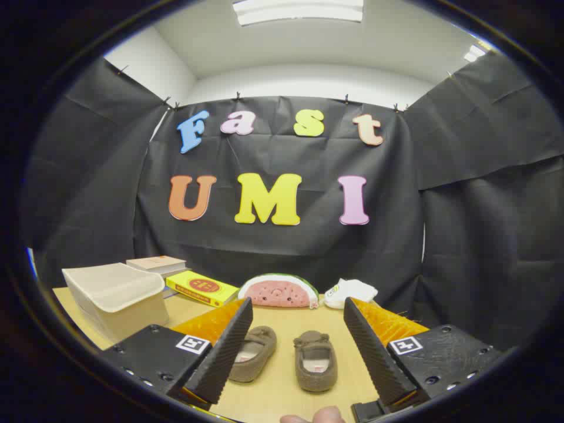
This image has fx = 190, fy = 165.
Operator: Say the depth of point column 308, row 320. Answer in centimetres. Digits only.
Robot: 50.8
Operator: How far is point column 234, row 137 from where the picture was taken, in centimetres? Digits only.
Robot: 111.4
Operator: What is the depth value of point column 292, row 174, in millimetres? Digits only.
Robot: 1031
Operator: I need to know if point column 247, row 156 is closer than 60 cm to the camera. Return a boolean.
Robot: False
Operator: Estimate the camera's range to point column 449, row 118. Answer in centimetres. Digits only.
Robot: 52.5
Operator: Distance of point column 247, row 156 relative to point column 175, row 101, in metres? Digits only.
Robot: 1.168
